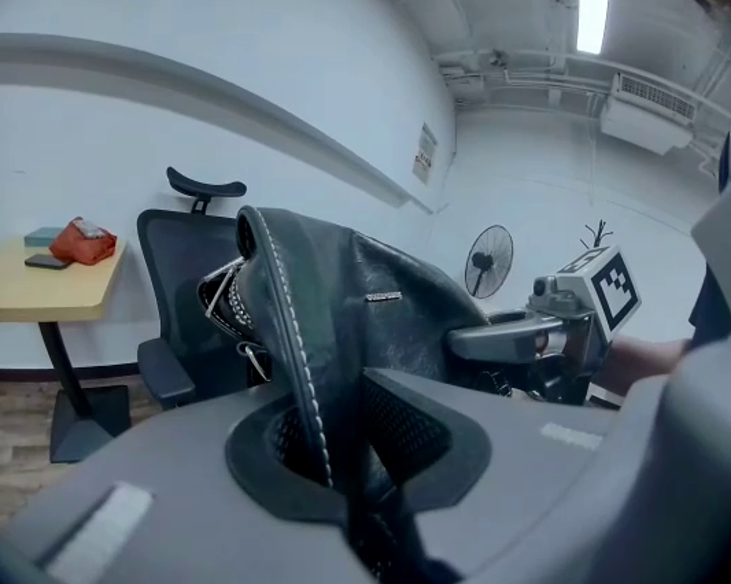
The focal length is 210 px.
In the actual world, the point at 272,121 is how far from the point at 272,188? Answer in a sentence. -> It's about 14.3 inches.
how far away is the point at 294,84 from the camera in this shot
Tell me briefly. -> 26.3 inches, roughly.
the depth at the point at 457,177? Tell me briefly. -> 86.5 inches from the camera.
Tell me the distance between the camera and the point at 412,214. Answer in a sentence. -> The point at 412,214 sits about 86.0 inches away.
Report the point-to-point distance between the point at 294,84 and the point at 442,202. Tell me briefly. -> ~83.0 inches
What is the distance between the camera and the point at 229,132? Tell me briefly. -> Somewhere near 26.5 inches.
Which is farther from the spot the photo was taken from, the point at 442,202 or the point at 272,121? Answer in a sentence. -> That's the point at 442,202.
How far off is the point at 272,188 from whoever took this picture? Answer in a sentence. -> The camera is 38.2 inches from the point at 272,188.
